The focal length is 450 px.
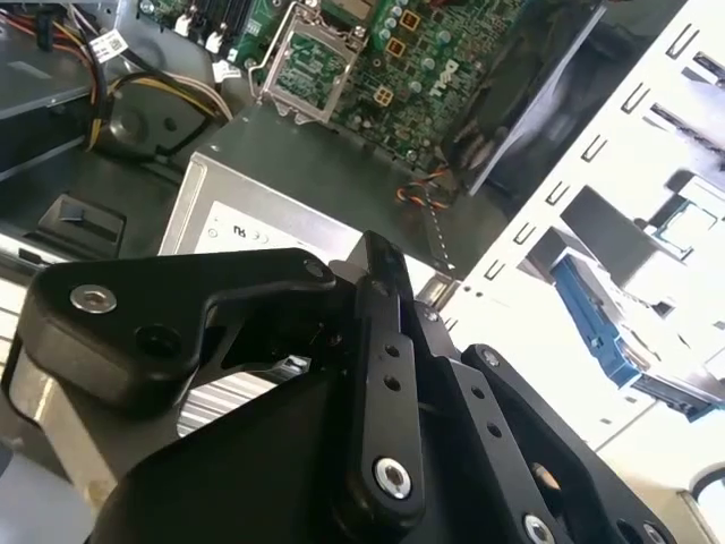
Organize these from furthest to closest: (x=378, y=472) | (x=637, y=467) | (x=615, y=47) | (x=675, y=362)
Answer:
(x=637, y=467) → (x=675, y=362) → (x=615, y=47) → (x=378, y=472)

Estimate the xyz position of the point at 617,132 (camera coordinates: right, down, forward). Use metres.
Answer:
(0.102, -0.056, 0.177)

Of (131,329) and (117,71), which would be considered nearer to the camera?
(131,329)

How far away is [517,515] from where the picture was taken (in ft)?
0.21

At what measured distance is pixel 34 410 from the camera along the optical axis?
0.235 feet

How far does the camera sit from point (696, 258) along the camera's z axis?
400 mm

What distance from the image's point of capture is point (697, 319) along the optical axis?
440 millimetres

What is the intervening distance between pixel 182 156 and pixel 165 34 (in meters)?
0.09

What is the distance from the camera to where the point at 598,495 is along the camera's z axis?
7.8cm

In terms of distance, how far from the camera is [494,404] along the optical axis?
0.09 meters

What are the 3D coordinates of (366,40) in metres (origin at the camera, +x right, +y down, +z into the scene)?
(0.003, -0.154, 0.297)

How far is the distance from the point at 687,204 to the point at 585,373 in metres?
0.20

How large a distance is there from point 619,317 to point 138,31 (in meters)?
0.39

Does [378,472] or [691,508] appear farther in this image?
[691,508]

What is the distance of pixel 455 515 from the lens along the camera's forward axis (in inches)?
2.71

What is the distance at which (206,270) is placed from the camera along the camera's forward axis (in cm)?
9.1

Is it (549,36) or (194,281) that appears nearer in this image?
(194,281)

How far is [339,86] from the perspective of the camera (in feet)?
0.98

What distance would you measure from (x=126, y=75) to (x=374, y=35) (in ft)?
0.57

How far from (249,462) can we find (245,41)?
12.13 inches

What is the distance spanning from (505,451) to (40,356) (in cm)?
7.6

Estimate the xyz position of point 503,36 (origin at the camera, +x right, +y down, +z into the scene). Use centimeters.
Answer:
(9.5, -15.8, 29.9)

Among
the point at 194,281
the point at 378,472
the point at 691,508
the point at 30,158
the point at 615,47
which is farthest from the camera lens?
the point at 691,508
